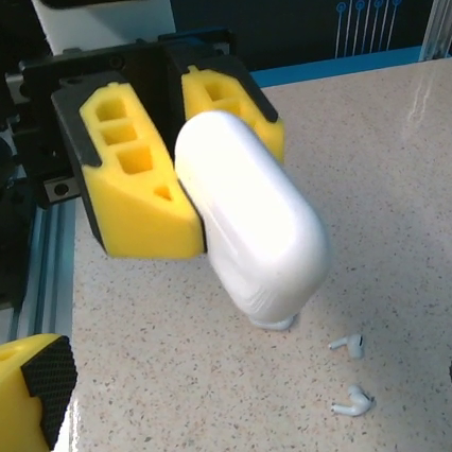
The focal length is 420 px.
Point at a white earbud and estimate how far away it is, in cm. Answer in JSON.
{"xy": [359, 398], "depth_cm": 34.5}
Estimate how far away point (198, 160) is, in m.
0.113
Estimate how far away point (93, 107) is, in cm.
13.3
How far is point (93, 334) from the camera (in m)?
0.405
